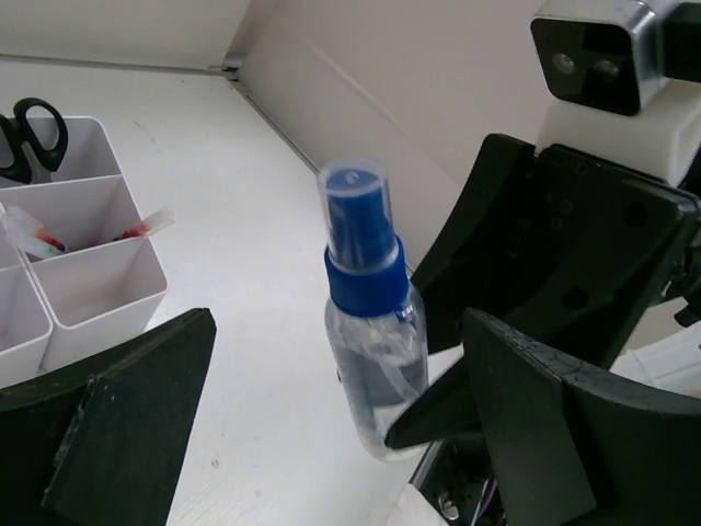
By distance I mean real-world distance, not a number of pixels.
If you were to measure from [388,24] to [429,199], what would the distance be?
306mm

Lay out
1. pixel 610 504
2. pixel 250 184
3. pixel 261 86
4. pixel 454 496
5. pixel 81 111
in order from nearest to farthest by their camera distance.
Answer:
pixel 610 504 < pixel 454 496 < pixel 81 111 < pixel 250 184 < pixel 261 86

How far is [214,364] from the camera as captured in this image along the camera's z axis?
1.419 ft

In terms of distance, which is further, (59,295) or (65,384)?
(59,295)

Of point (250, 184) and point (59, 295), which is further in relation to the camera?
point (250, 184)

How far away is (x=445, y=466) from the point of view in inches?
20.39

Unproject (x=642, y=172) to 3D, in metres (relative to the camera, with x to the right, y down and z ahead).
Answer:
(0.104, -0.035, 0.152)

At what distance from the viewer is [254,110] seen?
811mm

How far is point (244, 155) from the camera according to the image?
69.4cm

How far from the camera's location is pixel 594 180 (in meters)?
0.156

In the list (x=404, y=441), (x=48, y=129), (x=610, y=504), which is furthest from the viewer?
(x=48, y=129)

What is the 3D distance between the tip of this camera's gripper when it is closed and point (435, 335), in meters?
0.061

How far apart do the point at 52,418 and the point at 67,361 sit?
1.104ft

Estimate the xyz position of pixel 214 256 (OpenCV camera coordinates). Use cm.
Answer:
(-17.0, -1.5, 52.1)

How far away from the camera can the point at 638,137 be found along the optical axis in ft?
0.497

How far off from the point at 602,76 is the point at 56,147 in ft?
1.238

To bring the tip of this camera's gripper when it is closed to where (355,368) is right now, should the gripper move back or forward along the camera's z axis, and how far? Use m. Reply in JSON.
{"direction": "back", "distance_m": 0.022}

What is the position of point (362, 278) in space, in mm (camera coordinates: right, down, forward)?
(2, 2, 106)

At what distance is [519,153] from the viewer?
0.167 m

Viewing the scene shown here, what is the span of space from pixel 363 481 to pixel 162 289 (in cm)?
28.1

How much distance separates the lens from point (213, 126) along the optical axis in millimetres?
693

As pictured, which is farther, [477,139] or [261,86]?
[261,86]

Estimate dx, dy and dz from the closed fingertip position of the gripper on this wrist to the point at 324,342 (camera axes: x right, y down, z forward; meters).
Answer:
(-0.030, 0.076, 0.391)

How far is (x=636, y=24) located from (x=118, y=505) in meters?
0.187

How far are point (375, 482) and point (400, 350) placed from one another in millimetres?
389

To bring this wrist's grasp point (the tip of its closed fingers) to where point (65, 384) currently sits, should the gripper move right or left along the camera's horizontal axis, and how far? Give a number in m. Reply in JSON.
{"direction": "left", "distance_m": 0.049}

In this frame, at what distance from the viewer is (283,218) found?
2.127ft
